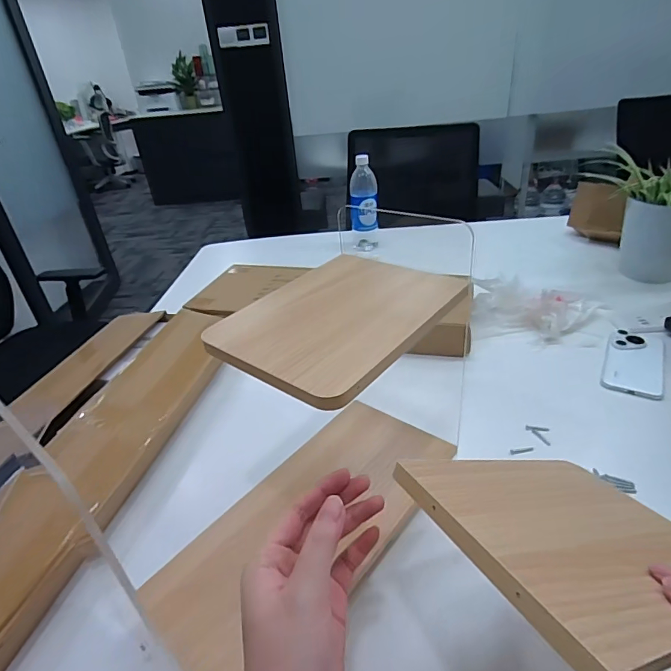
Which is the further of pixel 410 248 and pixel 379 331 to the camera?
pixel 410 248

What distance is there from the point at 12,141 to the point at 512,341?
2.487m

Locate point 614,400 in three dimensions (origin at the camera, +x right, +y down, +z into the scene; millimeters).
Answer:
(390, 91, 611)

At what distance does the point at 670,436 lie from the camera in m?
0.545

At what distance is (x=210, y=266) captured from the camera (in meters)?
1.157

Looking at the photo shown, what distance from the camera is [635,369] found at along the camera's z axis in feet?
2.183

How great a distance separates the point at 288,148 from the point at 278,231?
0.501m

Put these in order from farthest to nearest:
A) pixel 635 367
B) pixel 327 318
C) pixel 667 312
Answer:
pixel 667 312 > pixel 635 367 > pixel 327 318

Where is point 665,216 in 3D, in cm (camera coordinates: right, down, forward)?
(64.1, -23.2, 84.9)

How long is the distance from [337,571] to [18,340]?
2.098m

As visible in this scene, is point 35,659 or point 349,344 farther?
point 35,659

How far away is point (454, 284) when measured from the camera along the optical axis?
1.280 ft

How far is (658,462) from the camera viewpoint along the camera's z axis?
51.3 centimetres

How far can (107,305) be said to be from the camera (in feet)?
8.126

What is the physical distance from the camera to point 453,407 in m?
0.631

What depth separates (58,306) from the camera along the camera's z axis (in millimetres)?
2022

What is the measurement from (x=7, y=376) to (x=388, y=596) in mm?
2039

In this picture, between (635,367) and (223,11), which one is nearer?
(635,367)

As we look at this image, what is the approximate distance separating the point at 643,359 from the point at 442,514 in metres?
0.605

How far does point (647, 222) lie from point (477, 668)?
0.902m

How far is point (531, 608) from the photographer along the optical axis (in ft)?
0.652

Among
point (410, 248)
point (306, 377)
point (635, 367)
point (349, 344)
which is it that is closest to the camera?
point (306, 377)

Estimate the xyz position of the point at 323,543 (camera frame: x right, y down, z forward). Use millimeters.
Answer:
(-7, 116, 242)
